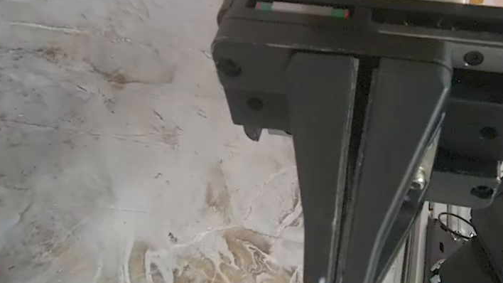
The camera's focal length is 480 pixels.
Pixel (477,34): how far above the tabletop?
10.6 in.

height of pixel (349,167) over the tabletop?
9.1 in.

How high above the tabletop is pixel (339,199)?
8.9 in.

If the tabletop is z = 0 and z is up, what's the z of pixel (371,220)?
9.0 in.

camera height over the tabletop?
11.7 in.

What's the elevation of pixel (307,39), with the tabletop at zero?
9.5 in.

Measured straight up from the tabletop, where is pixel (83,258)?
0.0 in.

